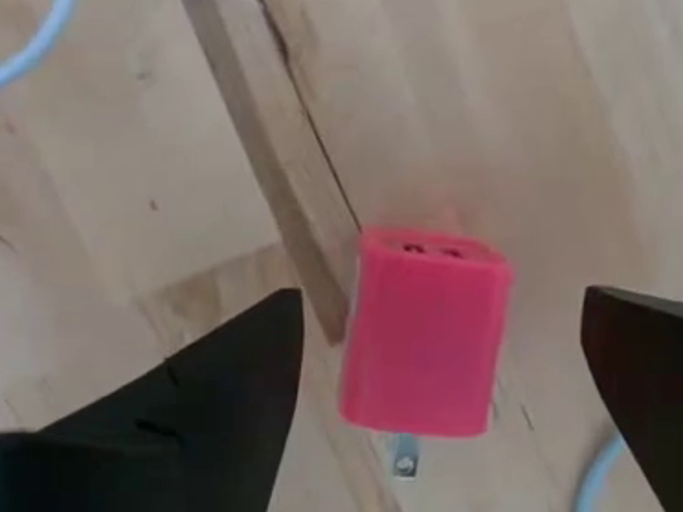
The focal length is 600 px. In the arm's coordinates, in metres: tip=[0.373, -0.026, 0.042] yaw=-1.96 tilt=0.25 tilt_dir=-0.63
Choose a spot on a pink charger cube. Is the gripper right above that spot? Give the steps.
Pink charger cube: pixel (426, 331)
Spot straight below the gripper: (434, 294)
Error right in the image ≈ -0.001 m
Error up in the image ≈ -0.008 m
Image right, in the arm's axes = (cos(yaw), sin(yaw)) = (cos(-1.96), sin(-1.96)) = (-0.379, -0.925)
Image up, in the arm's axes = (-sin(yaw), cos(yaw)) = (0.925, -0.379)
Move = error right * image right + error up * image up = -0.001 * (-0.379, -0.925) + (-0.008) * (0.925, -0.379) = (-0.007, 0.004) m
New position = tip + move = (0.373, -0.026) + (-0.007, 0.004) = (0.366, -0.022) m
Distance to move = sqrt((-0.007)^2 + 0.004^2) = 0.008 m
Lined up (within 0.02 m)? 0.008 < 0.02, so yes
